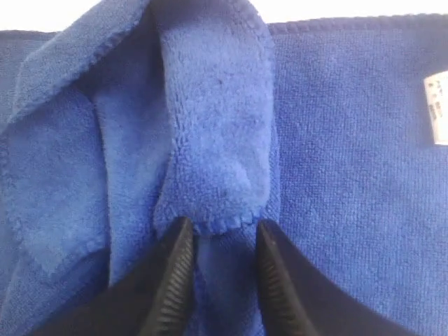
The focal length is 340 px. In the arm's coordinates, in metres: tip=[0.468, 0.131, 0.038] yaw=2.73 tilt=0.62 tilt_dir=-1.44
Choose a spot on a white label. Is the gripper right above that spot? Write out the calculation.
White label: at (437, 109)
Where the gripper would land: (221, 245)
Offset right in the picture ≈ 0.076 m
Offset up in the picture ≈ 0.052 m
Picture right, in the arm's axes = (cos(yaw), sin(yaw)) = (cos(2.73), sin(2.73)) = (-0.916, 0.400)
Picture up, in the arm's axes = (-sin(yaw), cos(yaw)) = (-0.400, -0.916)
Move = offset right · picture right + offset up · picture up = 0.076 · (-0.916, 0.400) + 0.052 · (-0.400, -0.916) = (-0.090, -0.017) m
Goal = tip + move = (0.468, 0.131) + (-0.090, -0.017) = (0.378, 0.114) m
Length of the move = √((-0.090)² + (-0.017)²) = 0.092 m
Lined up (within 0.02 m)? 0.092 ≥ 0.02, so no
